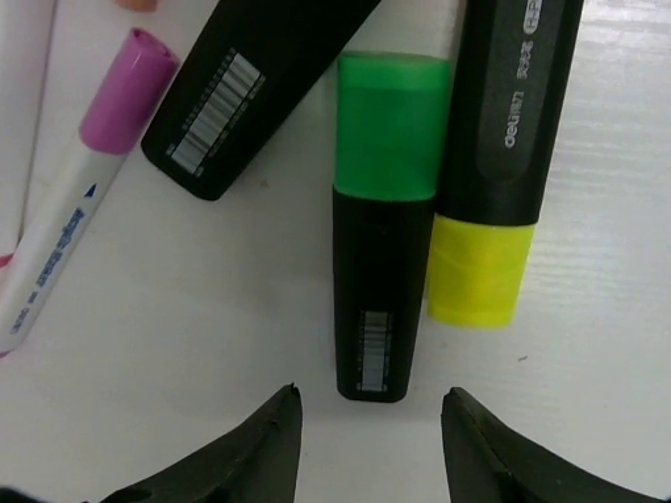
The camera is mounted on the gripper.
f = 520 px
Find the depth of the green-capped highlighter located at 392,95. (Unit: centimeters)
about 11.8 cm

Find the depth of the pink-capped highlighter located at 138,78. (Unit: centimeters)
about 12.2 cm

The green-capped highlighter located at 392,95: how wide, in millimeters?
about 26 mm

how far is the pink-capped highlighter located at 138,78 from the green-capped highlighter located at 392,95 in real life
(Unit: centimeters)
about 6.1 cm

